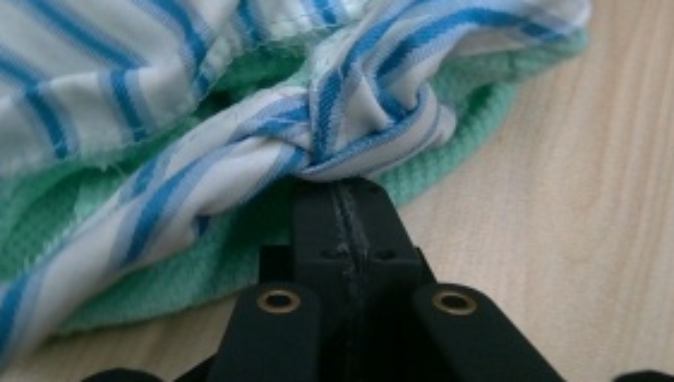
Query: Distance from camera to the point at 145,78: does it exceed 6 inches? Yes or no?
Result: no
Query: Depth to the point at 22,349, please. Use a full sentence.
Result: The z-distance from the camera to the point at 22,349 is 3.0 inches.
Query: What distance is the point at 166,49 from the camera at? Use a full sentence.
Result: The point at 166,49 appears at a camera distance of 3.6 inches.
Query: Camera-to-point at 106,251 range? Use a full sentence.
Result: The point at 106,251 appears at a camera distance of 3.1 inches.
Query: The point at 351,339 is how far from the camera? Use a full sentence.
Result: Along the camera's viewing axis, the point at 351,339 is 3.0 inches out.
